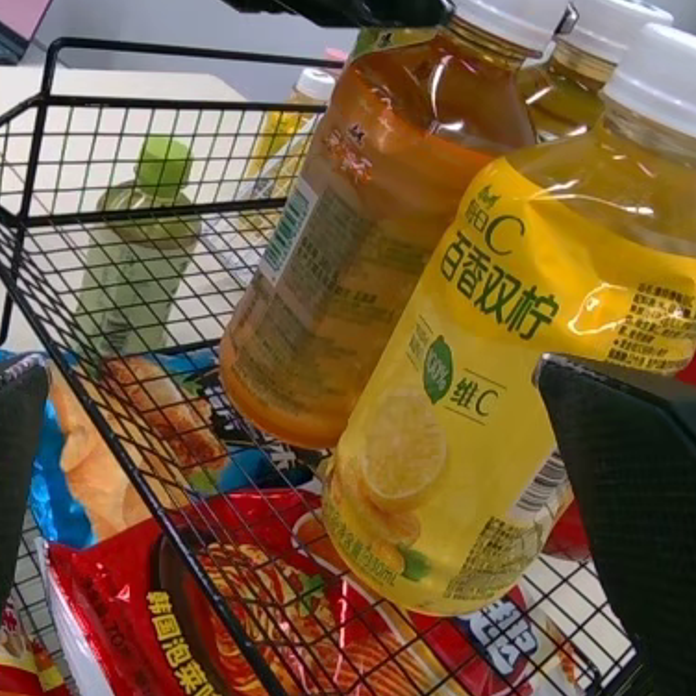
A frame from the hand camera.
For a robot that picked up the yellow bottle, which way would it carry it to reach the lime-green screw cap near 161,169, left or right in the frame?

Left.

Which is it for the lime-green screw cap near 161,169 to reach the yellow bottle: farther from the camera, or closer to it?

Closer.

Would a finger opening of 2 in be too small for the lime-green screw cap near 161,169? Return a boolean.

False

